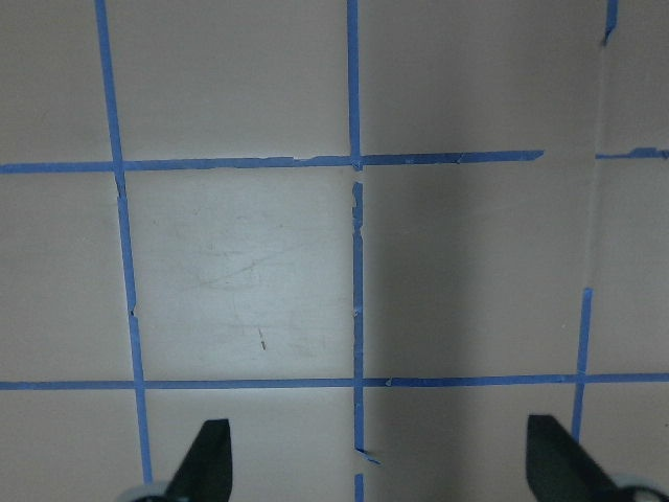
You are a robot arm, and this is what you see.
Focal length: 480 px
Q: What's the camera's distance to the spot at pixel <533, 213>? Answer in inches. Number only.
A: 19.5
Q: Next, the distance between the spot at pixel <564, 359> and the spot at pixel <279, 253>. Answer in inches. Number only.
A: 12.9
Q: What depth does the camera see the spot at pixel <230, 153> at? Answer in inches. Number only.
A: 19.1
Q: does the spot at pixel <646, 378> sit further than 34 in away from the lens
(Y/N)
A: N
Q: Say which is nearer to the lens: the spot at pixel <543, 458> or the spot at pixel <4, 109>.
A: spot at pixel <543, 458>
